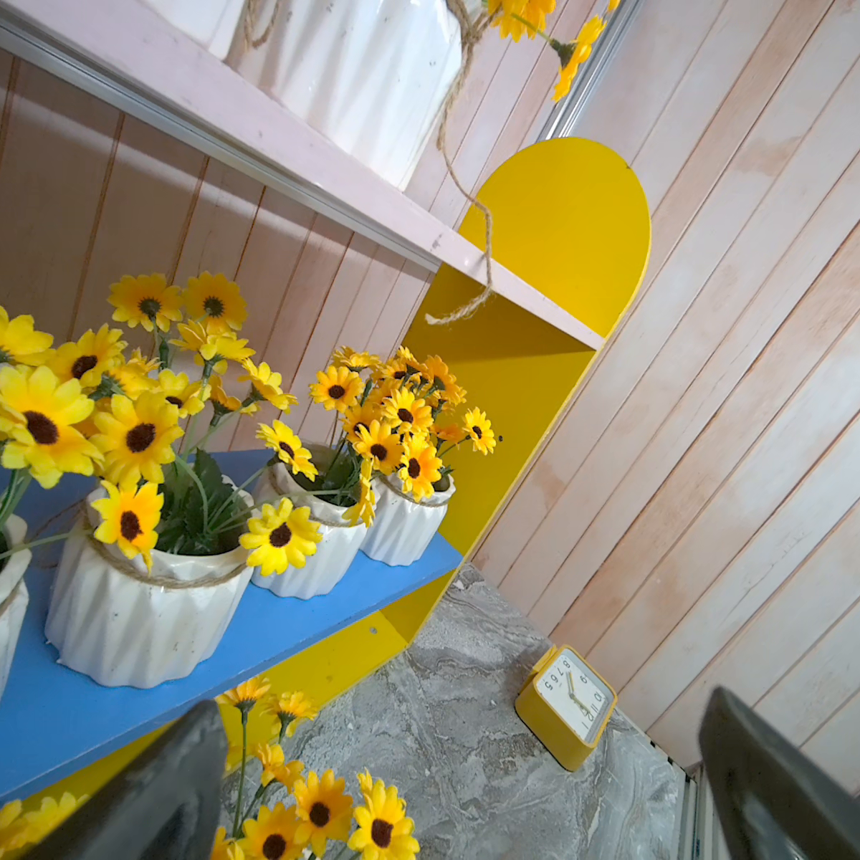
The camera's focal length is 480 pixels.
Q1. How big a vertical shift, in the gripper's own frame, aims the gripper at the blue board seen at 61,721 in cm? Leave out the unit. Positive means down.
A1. 12.2

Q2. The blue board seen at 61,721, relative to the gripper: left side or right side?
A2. left

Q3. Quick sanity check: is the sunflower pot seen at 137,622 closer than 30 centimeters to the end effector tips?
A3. Yes.

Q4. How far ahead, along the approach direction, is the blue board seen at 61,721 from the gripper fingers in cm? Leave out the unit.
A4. 8.2

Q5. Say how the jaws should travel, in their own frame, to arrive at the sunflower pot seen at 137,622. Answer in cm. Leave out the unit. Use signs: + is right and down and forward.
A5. [-15.6, 8.9, 10.7]

